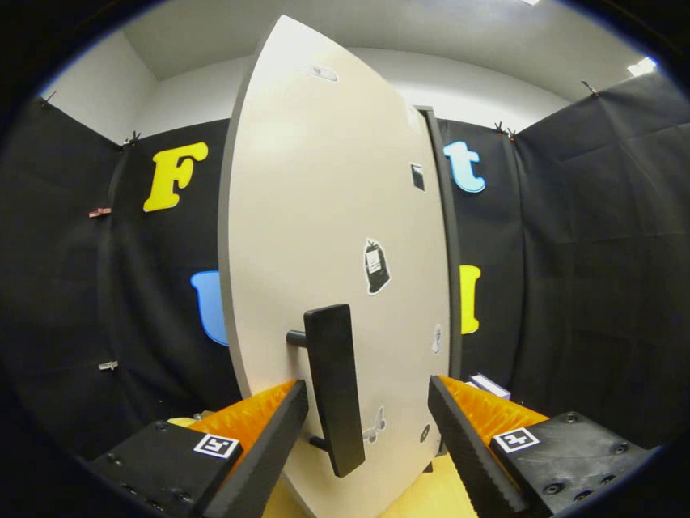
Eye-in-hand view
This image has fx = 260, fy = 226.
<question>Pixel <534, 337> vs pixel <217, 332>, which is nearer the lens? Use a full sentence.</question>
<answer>Between pixel <534, 337> and pixel <217, 332>, the one more in the foreground is pixel <217, 332>.</answer>
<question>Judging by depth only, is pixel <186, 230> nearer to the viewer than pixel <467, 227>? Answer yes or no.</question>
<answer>yes</answer>
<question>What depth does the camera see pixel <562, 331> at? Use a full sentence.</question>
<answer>The distance from the camera to pixel <562, 331> comes out to 0.72 m.</answer>
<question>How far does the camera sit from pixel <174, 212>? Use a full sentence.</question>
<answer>The camera sees pixel <174, 212> at a depth of 0.74 m.</answer>
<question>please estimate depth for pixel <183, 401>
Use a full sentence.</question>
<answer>Looking through the camera, pixel <183, 401> is about 0.68 m away.</answer>
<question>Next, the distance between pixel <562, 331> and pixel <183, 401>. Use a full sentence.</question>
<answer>The actual distance between pixel <562, 331> and pixel <183, 401> is close to 1.43 m.</answer>
